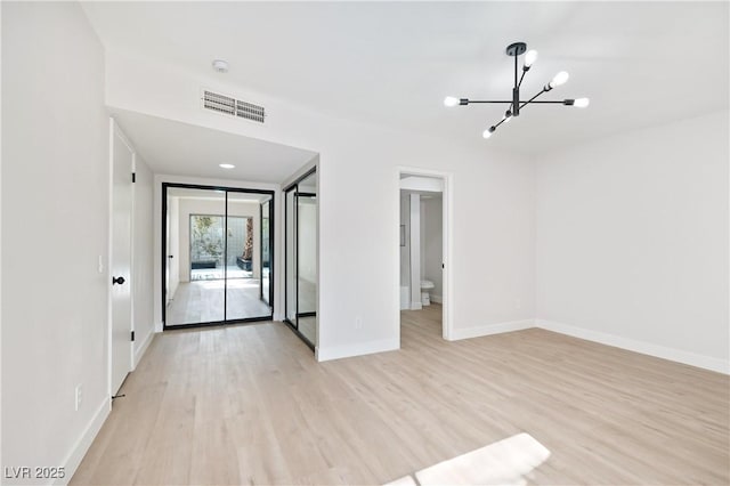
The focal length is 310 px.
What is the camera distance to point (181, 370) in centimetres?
319

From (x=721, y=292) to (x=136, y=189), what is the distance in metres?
6.26

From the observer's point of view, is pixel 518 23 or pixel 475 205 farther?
pixel 475 205

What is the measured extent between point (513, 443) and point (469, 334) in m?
2.43

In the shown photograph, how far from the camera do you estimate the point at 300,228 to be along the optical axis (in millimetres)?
4512

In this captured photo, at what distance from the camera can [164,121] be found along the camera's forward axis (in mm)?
2580

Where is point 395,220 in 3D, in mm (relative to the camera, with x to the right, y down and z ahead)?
(378, -278, 3934)

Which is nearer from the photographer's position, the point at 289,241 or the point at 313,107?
the point at 313,107

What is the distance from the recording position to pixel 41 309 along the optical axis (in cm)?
146

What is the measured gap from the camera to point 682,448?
6.50 feet

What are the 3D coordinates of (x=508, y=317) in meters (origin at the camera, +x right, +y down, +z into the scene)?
(2.17, 1.13, 4.77)

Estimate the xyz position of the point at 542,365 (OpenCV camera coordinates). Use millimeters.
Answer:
(1919, 1327, 3404)

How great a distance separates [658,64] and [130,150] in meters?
4.67

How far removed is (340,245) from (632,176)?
12.3ft

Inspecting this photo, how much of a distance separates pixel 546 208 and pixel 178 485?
17.5 ft

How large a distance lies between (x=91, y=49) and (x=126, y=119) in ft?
1.90

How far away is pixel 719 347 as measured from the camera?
3.27m

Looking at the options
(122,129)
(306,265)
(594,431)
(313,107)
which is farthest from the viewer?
(306,265)

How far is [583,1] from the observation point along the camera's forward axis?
1.83 metres

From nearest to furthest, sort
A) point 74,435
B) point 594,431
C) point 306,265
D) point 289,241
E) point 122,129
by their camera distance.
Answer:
point 74,435 < point 594,431 < point 122,129 < point 306,265 < point 289,241

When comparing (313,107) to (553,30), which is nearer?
(553,30)

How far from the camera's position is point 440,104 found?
3.21m

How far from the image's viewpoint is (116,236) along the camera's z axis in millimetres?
2615
